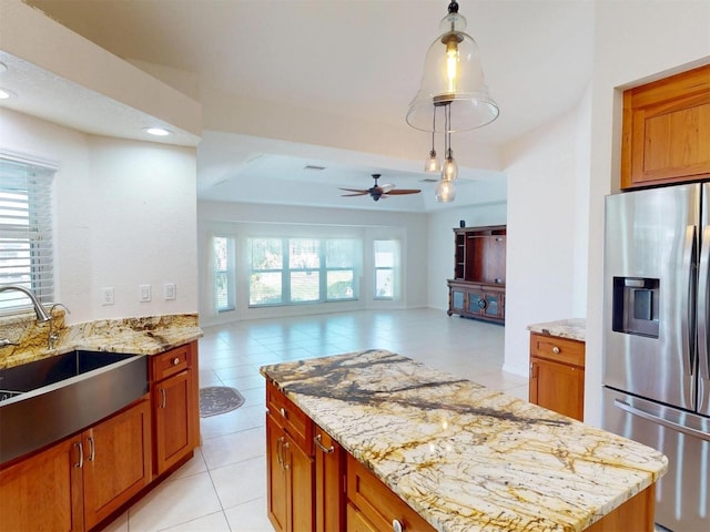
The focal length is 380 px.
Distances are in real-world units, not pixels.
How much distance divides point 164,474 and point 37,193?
1.99m

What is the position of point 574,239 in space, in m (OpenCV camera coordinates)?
(2.22, -0.26, 3.82)

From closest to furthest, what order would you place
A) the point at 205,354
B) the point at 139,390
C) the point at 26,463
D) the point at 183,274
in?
the point at 26,463 < the point at 139,390 < the point at 183,274 < the point at 205,354

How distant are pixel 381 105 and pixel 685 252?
8.19ft

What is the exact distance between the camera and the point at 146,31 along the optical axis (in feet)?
7.67

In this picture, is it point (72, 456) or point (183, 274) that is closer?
point (72, 456)

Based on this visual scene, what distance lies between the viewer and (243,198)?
712cm

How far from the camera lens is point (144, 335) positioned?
2600 millimetres

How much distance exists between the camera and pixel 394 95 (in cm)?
325

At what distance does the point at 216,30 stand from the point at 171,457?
9.01 ft

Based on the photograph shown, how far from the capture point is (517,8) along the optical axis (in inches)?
94.5

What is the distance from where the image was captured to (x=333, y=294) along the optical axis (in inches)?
375

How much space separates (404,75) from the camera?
9.84 ft

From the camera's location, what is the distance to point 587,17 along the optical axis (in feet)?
8.30

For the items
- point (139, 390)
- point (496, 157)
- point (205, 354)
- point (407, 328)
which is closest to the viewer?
point (139, 390)

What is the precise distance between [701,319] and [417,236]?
26.9 ft

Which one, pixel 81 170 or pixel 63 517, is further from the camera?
pixel 81 170

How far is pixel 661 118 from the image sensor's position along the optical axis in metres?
1.98

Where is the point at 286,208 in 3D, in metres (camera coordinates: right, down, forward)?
(-1.46, -1.22, 8.04)

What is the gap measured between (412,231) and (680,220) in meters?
8.01

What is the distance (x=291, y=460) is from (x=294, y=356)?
3828mm

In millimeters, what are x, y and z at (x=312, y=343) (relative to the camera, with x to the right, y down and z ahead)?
(-703, 1268, 6191)

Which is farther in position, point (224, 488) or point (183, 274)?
point (183, 274)
